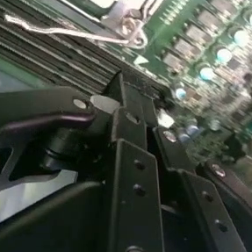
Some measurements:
Any idea how far the surface at (130, 43) is from the surface at (44, 19)? (Unit: millimeters) ~52 mm
is the camera less than 65 mm away from the surface at (31, 162) no
What's the spatial distance between the surface at (200, 250) and the surface at (20, 18)? (Unit: millimeters) ~162 mm
Check whether the distance from the camera to the surface at (130, 43) is below 100 mm. no
Find the distance between the surface at (247, 155) and the camera. (Unit: millimeters) ~240 mm
Let me know the depth of the surface at (95, 52). (Unit: millimeters) ~209 mm
Who's closer to the camera, the surface at (20, 18) or the surface at (200, 250)? the surface at (200, 250)
